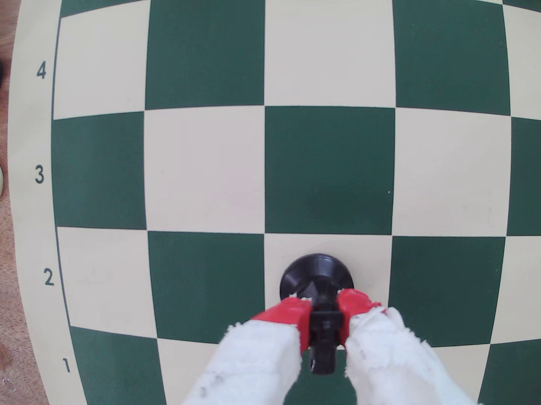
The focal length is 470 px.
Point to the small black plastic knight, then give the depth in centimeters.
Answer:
[318,274], 12.7 centimeters

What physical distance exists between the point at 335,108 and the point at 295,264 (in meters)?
0.05

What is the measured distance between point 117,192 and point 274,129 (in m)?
0.05

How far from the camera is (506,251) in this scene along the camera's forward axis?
127mm

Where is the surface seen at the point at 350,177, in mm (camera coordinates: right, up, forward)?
(23, 7, 130)

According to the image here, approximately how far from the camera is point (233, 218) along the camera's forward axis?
136 mm

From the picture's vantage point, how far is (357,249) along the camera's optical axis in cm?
13.3

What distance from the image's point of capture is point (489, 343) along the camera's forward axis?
0.13 m

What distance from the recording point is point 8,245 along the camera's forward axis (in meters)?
0.15

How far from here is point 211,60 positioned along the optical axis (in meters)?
0.13

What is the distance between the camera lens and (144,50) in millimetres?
132

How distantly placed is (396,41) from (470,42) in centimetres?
2.3

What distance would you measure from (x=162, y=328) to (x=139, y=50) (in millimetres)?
90

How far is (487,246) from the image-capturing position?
0.420 feet

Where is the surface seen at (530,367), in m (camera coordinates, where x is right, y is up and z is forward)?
(0.092, -0.059, 0.131)
